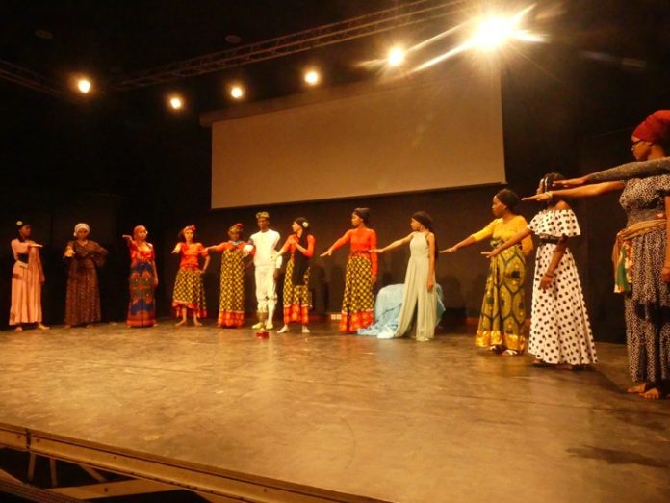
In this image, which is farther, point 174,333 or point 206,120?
point 206,120

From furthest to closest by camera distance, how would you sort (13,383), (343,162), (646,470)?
(343,162)
(13,383)
(646,470)

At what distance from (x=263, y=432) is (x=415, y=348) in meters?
2.66

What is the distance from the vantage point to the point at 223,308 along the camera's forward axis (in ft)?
21.6

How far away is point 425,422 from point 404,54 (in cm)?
489

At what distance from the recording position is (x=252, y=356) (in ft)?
13.4

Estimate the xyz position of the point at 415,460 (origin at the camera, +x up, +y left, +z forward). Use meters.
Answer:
(-0.78, -0.30, 1.73)

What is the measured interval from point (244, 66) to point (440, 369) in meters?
4.95

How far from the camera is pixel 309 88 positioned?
704cm

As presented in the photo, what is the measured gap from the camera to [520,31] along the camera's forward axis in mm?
4988

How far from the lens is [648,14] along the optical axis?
411 cm

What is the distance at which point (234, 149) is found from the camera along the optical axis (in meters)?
7.84

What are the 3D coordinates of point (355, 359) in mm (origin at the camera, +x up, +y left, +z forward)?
(-908, -174, 3855)

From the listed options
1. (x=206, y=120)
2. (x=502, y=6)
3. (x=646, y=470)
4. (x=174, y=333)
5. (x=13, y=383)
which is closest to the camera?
(x=646, y=470)

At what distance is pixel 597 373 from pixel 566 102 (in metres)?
3.53

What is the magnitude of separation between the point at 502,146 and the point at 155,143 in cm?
630

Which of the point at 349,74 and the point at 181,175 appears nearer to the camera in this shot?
the point at 349,74

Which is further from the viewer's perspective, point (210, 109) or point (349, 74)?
point (210, 109)

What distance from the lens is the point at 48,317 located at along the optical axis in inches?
290

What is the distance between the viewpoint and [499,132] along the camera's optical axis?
19.2ft

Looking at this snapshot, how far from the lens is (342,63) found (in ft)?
20.3

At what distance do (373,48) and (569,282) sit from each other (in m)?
3.90

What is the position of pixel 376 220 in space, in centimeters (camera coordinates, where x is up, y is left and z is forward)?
(47, -63, 696)
